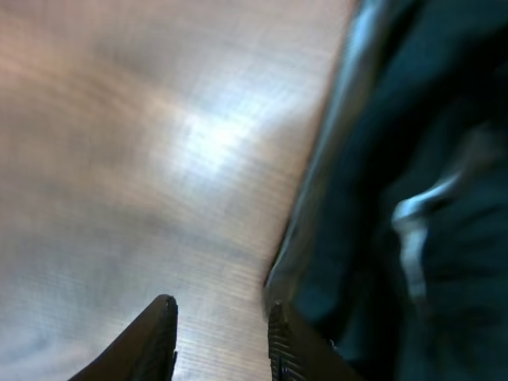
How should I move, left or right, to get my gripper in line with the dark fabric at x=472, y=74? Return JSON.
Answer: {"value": "right"}
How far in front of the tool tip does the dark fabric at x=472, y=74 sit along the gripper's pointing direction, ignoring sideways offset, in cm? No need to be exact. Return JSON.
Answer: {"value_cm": 18}
